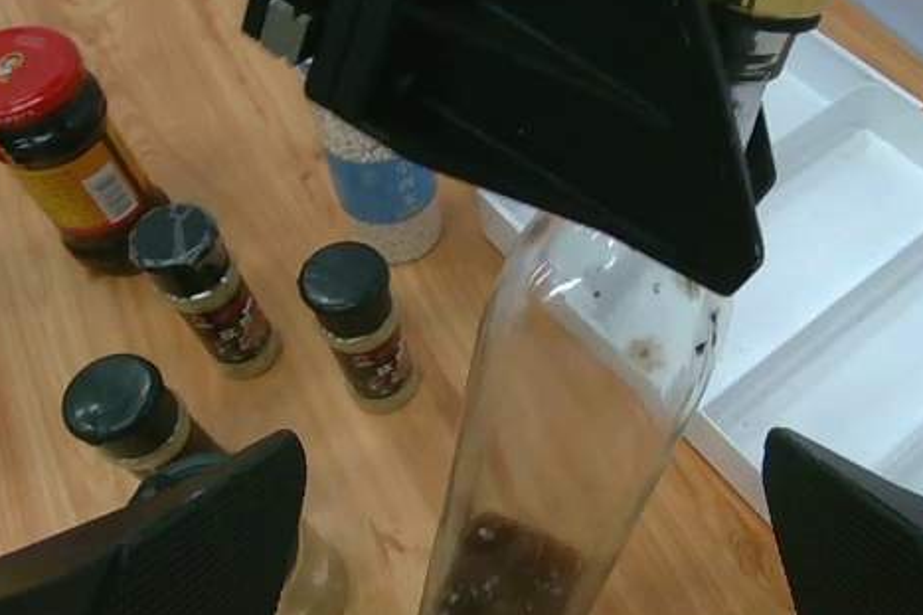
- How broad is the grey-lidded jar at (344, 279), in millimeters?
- 35 mm.
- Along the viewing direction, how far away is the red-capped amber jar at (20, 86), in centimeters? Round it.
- 37 cm.
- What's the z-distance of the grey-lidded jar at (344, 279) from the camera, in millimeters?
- 344 mm.
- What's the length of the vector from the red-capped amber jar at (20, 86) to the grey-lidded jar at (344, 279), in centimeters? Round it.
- 19 cm.
